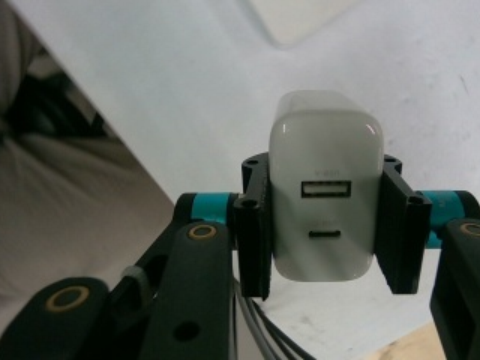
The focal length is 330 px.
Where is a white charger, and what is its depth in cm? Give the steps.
Pixel: (327, 138)
Endpoints: (272, 186), (378, 186)
Span in pixels = 378 - 272 = 106 px
Actual span ≈ 3.0 cm
Depth = focal length * actual span / span in pixels = 330 * 3.0 / 106 = 9.3 cm
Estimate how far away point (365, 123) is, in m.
0.088
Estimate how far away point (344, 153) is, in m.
0.090
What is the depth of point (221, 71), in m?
0.233
